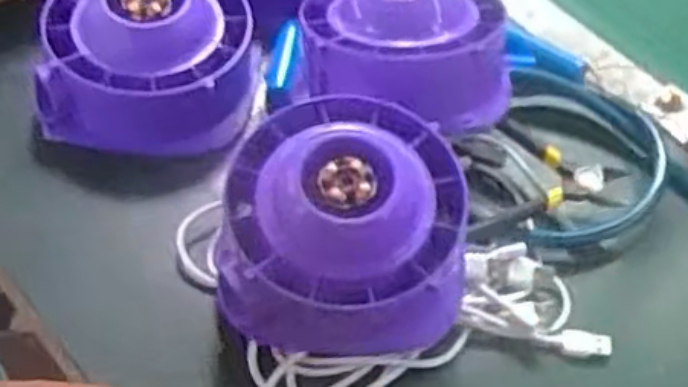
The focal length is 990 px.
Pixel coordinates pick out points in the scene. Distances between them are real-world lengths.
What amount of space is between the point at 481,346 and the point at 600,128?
198 mm

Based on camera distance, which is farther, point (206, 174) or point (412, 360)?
point (206, 174)

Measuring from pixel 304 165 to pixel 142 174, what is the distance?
143mm

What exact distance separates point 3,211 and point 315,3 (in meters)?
0.234

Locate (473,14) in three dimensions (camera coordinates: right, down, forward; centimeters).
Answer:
(8.2, -11.3, 62.2)

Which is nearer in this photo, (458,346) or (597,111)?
(458,346)

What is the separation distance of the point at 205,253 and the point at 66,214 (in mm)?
90

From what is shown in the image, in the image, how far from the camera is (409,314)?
535 mm

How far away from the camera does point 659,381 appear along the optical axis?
21.66 inches

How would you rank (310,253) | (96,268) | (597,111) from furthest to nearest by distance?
(597,111) > (96,268) > (310,253)

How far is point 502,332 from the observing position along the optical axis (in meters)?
0.559

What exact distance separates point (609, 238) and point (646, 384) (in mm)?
95

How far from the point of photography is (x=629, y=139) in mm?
661

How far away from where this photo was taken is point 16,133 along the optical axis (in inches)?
24.77

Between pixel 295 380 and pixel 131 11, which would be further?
pixel 131 11

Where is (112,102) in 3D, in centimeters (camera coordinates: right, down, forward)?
(-14.8, -5.8, 63.4)

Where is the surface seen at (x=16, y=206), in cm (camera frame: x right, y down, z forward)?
(-19.8, 0.8, 59.8)

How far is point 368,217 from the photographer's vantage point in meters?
0.508

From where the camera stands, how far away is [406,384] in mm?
536

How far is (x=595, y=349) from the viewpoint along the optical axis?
0.559 metres

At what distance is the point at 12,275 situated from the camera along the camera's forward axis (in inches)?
22.56

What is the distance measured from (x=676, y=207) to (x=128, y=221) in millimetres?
340

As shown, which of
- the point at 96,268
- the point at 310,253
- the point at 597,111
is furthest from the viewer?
the point at 597,111
